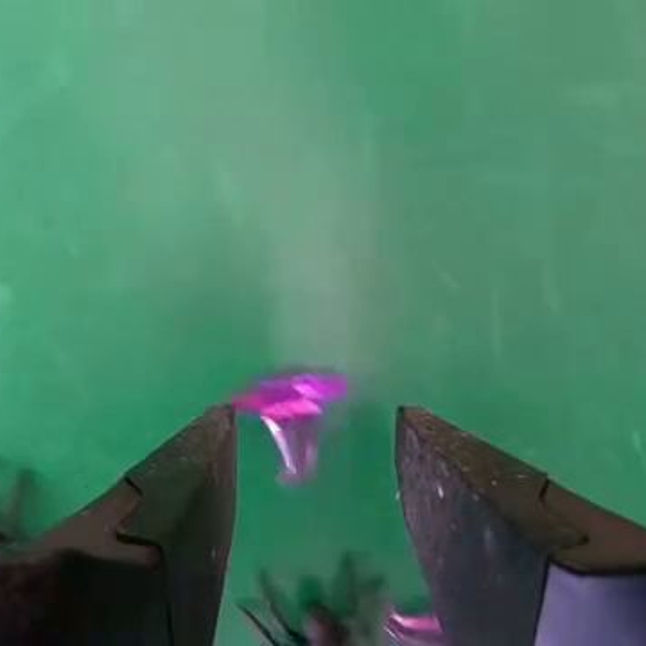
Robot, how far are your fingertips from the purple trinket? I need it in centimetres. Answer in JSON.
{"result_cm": 1.2}
